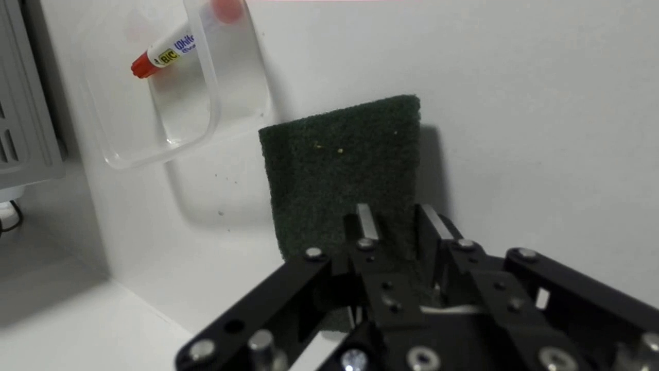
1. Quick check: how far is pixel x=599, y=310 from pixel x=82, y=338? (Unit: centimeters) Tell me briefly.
Looks like 50.4cm.
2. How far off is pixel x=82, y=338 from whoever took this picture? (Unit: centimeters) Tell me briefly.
About 43.0cm.
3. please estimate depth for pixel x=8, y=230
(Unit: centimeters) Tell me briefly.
Estimated at 73.6cm.
